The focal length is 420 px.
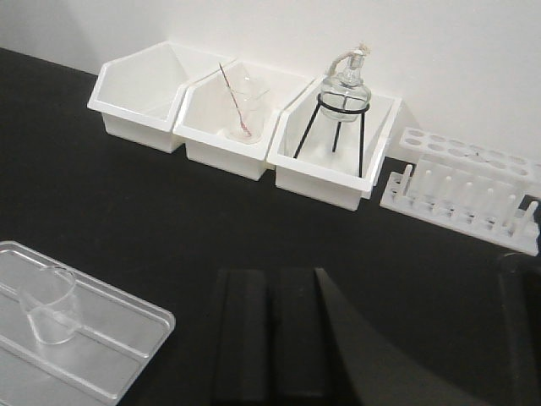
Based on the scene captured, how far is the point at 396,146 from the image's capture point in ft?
2.51

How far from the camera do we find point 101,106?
674 mm

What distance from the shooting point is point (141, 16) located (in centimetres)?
83.1

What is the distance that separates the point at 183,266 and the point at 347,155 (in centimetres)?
38.4

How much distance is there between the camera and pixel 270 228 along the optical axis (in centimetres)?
56.7

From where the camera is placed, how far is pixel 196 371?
7.7 cm

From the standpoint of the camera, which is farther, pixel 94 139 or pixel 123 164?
pixel 94 139

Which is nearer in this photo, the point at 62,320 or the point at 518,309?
the point at 62,320

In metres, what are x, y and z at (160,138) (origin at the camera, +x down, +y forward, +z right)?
(-0.082, 0.681, -0.178)

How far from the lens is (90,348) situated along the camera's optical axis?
389 mm

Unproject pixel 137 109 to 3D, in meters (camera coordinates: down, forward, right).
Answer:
(-0.145, 0.769, -0.243)

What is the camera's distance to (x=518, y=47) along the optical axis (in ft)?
2.05

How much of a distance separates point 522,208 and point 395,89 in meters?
0.28

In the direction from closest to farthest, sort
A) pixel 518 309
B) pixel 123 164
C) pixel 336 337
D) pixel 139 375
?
pixel 336 337, pixel 139 375, pixel 518 309, pixel 123 164

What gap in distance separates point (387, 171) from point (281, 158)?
229mm

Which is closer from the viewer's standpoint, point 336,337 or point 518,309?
point 336,337

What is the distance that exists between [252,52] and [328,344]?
2.476ft

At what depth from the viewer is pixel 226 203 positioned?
601 mm

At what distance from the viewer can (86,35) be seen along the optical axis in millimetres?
901

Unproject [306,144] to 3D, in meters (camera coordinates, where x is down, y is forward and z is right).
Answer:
(-0.078, 0.731, 0.064)

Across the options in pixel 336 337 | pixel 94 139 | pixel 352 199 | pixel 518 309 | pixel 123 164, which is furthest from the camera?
pixel 94 139

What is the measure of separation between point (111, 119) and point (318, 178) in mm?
360

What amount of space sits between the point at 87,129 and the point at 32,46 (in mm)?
399
